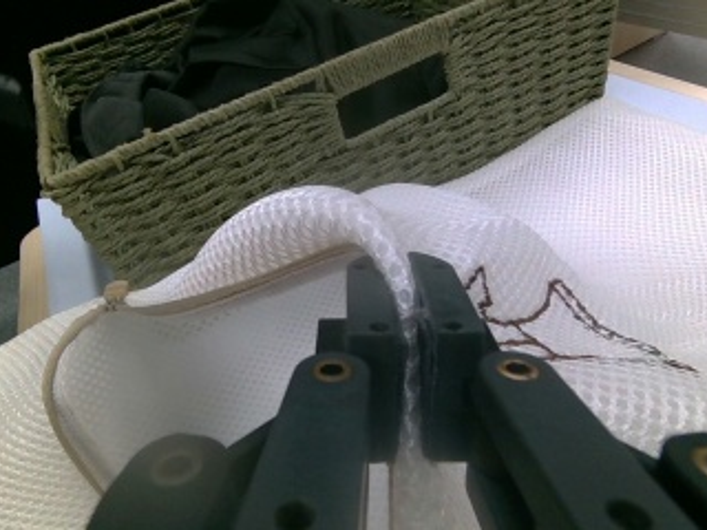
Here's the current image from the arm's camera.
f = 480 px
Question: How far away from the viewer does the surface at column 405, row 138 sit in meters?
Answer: 0.304 meters.

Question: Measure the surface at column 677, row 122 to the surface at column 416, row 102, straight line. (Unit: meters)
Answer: 0.188 meters.

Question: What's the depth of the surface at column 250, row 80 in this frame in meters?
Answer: 0.317 meters.

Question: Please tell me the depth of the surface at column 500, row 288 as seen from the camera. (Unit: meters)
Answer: 0.202 meters.

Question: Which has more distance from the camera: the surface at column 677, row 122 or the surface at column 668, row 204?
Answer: The surface at column 677, row 122.

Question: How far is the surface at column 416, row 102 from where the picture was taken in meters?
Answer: 0.315 meters.

